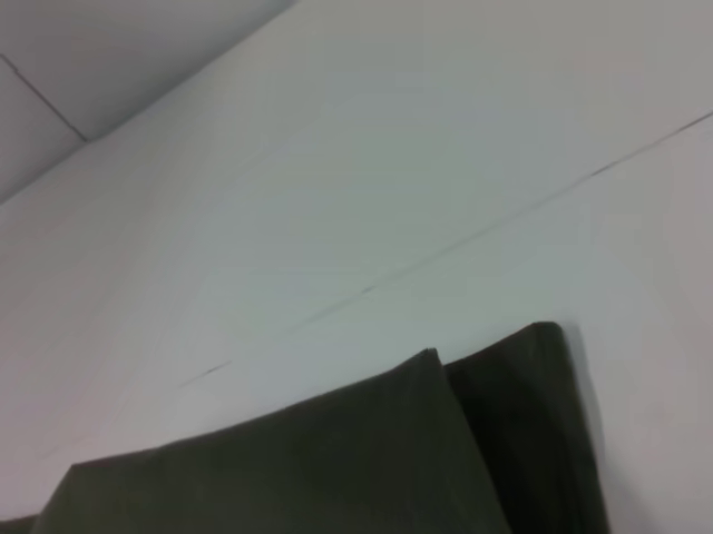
[request] Less than 80 cm between the lens and the spot at <491, 227>?
[reply] yes
[request] Compared to the spot at <269, 397>, how much farther from the lens is the spot at <227, 320>?
[reply] 7.7 cm, approximately.
[request] The shirt near <334, 455> from the spot at <628, 484>, distance?
[reply] 12.2 cm or so.
[request] Find the depth of the spot at <279, 379>.
[reply] Its depth is about 36.3 cm.
[request] Can you estimate how far the spot at <269, 397> is from the spot at <35, 462>?
[reply] Close to 20.1 cm.
[request] Could you estimate how far the shirt near <334, 455> is from the camera?
[reply] That's 29.5 cm.
[request] How much farther off is the spot at <212, 484> than the spot at <628, 484>?
[reply] Around 10.2 cm deeper.
[request] Measure the spot at <212, 484> to the spot at <227, 320>, straight line.
[reply] Approximately 12.8 cm.
